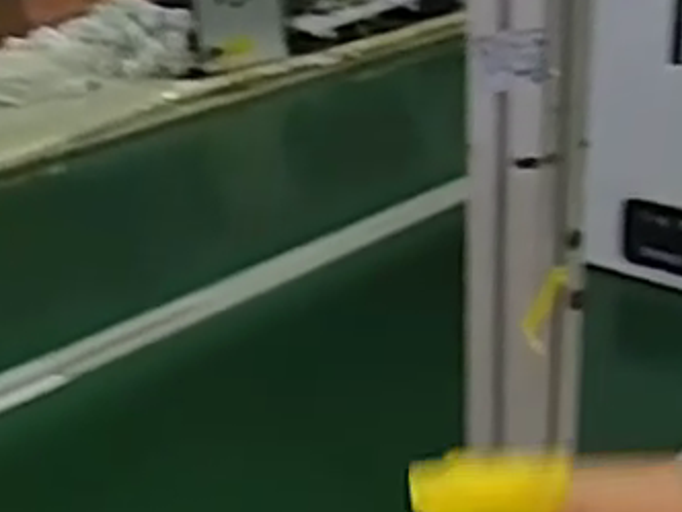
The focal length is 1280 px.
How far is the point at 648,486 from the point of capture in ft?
0.663

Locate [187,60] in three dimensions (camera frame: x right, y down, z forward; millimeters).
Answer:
(-191, -245, 1658)

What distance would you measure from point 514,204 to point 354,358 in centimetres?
44.0

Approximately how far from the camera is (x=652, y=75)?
101.2 cm

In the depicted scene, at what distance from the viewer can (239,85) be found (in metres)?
1.649

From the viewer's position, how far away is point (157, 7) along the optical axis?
167.9 cm

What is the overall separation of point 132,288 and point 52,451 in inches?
23.70

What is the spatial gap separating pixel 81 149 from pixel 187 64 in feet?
0.765

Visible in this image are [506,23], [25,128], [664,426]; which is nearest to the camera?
[506,23]

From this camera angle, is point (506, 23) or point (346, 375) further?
point (346, 375)

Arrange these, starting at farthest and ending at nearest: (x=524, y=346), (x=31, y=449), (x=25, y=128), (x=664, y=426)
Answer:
1. (x=25, y=128)
2. (x=664, y=426)
3. (x=31, y=449)
4. (x=524, y=346)

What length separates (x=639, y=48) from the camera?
1.014 metres

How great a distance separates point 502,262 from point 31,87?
1.036 m

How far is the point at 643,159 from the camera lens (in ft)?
3.426

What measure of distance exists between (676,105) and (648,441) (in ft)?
0.940

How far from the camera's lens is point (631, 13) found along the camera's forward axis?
1.008 metres

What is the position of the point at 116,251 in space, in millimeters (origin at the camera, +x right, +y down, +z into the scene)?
(-264, -4, 1544)

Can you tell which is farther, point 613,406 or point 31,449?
point 613,406

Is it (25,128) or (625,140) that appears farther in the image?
(25,128)

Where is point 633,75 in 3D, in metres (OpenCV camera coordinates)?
(0.236, -0.146, 1.023)

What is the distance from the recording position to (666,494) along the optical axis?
7.91 inches

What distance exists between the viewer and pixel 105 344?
3.359 feet

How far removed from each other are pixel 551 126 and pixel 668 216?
1.691 ft
